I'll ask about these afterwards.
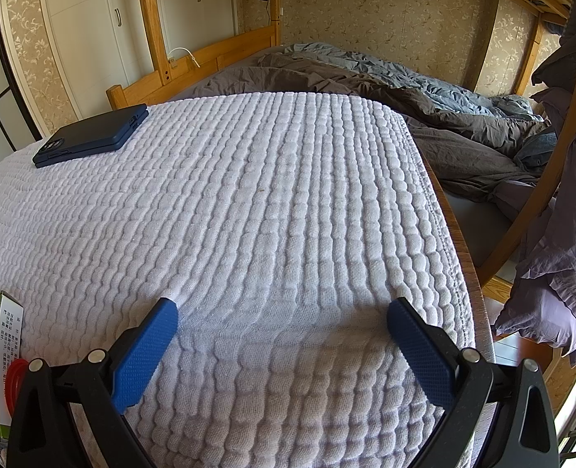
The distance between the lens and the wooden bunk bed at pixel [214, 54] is 117.3 centimetres.
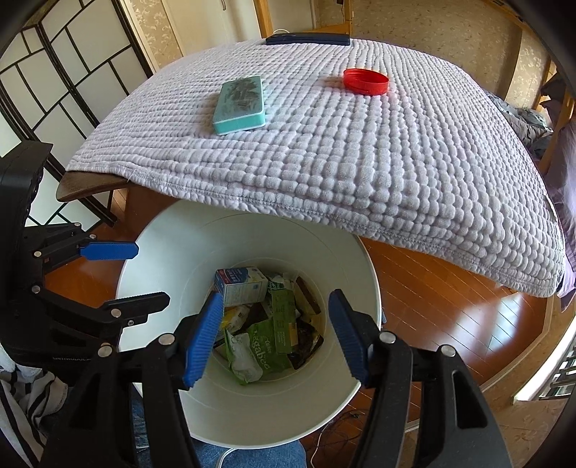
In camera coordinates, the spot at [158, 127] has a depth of 18.6 centimetres.
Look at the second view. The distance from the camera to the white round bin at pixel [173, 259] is 26.8 centimetres.
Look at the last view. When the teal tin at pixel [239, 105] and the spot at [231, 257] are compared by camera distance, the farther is the spot at [231, 257].
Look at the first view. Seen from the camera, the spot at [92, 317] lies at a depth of 10.2 centimetres.
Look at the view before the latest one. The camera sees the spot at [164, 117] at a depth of 21.1 centimetres.
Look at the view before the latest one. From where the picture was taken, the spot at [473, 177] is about 68.4 centimetres away.
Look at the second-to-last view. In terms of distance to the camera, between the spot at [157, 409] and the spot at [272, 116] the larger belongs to the spot at [272, 116].
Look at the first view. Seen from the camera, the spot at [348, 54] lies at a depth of 134.2 centimetres.
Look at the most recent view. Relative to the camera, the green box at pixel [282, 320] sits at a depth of 30.2 centimetres.
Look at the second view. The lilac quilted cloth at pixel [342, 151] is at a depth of 12.9 centimetres.
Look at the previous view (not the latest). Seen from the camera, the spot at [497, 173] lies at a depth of 64.7 centimetres.
